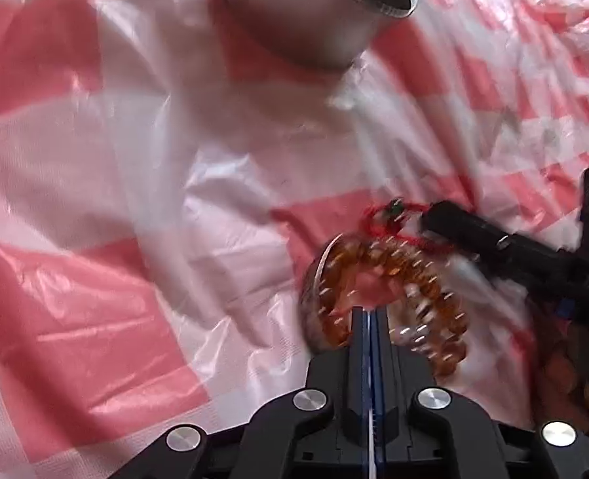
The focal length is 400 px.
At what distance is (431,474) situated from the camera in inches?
2.64

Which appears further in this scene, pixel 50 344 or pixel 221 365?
pixel 221 365

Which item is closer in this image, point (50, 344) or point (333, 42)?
point (50, 344)

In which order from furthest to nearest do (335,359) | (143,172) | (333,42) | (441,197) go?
(441,197) → (333,42) → (143,172) → (335,359)

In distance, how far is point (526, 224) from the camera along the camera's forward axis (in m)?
0.254

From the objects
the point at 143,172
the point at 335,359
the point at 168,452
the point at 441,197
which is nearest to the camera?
the point at 168,452

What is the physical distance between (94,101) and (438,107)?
0.196m

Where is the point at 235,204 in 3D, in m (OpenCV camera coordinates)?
(-0.021, -0.012, 0.144)

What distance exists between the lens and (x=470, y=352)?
6.96 inches

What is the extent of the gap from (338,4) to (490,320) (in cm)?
17.4

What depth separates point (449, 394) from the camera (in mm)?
78

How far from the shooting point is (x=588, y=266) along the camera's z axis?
0.485 feet

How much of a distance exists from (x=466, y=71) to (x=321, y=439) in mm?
291

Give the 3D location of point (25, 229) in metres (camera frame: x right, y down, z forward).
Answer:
(-0.078, -0.002, 0.097)

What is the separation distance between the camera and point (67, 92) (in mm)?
118

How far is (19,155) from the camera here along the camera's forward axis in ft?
0.344

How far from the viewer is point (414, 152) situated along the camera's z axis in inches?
8.25

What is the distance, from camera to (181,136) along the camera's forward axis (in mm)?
138

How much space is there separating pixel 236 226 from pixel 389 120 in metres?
0.114

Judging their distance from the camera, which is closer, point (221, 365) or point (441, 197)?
point (221, 365)

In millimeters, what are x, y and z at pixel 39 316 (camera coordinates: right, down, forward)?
(-65, 20, 86)

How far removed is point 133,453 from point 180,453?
26mm

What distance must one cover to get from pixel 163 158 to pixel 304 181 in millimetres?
59
